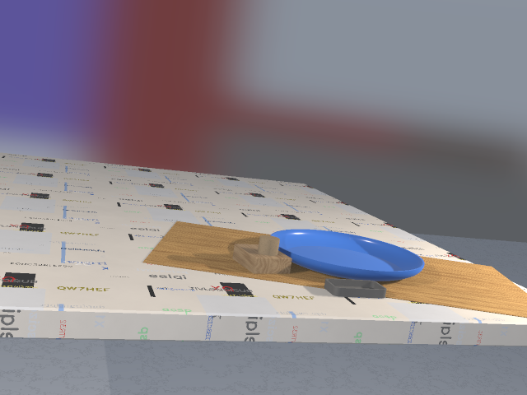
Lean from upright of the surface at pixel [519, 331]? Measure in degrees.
0 degrees

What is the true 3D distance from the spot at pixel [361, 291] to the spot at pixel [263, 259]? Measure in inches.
5 inches

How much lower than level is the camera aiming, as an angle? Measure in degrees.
9 degrees

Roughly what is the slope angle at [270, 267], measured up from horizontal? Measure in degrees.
90 degrees

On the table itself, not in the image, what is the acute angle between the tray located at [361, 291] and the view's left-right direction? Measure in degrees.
18 degrees

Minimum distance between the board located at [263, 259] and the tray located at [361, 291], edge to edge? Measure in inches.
2 inches

